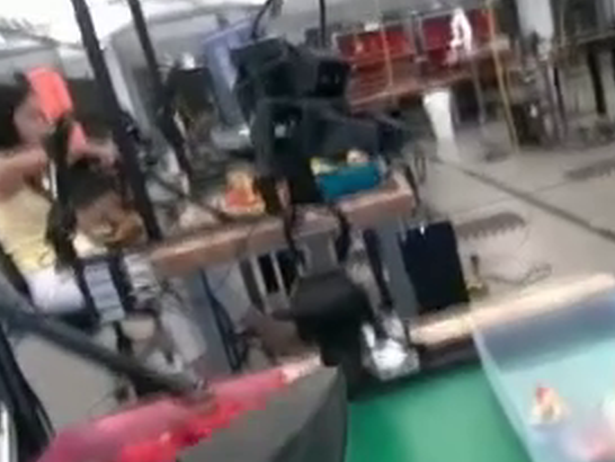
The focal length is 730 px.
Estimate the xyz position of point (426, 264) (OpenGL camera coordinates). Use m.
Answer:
(0.449, -0.126, -2.719)

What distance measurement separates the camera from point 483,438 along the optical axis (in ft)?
2.367

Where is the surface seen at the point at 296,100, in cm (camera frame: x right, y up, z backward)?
(-0.8, 13.9, -81.2)

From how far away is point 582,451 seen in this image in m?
0.587

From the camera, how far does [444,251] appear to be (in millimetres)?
2734

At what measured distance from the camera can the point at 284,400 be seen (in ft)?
0.302

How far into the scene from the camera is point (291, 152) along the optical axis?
2.480ft

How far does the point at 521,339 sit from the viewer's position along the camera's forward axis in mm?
818

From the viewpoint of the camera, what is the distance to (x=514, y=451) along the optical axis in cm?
68.0

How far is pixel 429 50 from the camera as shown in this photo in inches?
193.12

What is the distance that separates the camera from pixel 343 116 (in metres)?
0.797

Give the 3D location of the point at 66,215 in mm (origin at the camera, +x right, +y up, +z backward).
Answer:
(-748, 44, -2522)

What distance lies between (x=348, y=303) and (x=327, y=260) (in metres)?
0.057

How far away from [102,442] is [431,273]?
1995 mm
